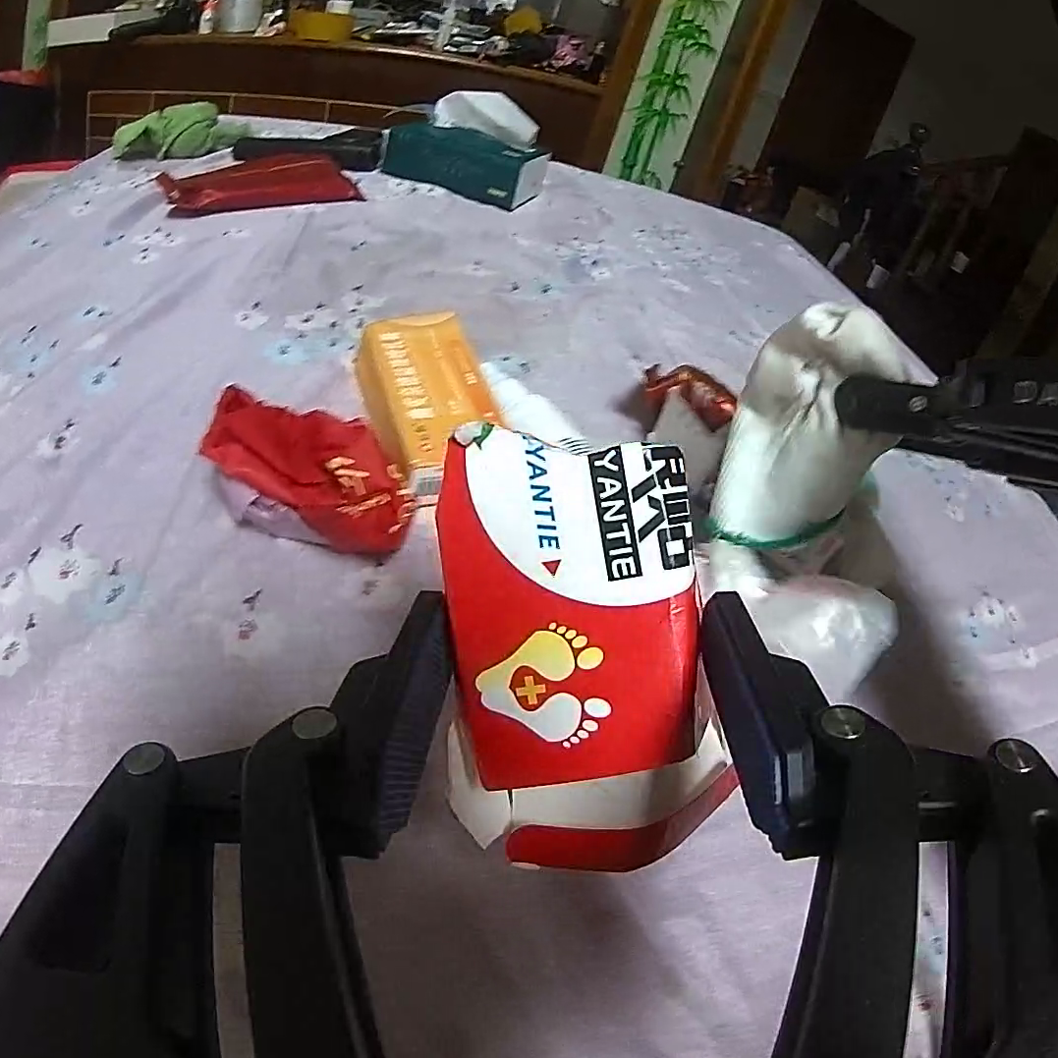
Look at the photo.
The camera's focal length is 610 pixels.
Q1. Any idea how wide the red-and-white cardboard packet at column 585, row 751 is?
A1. approximately 0.044 metres

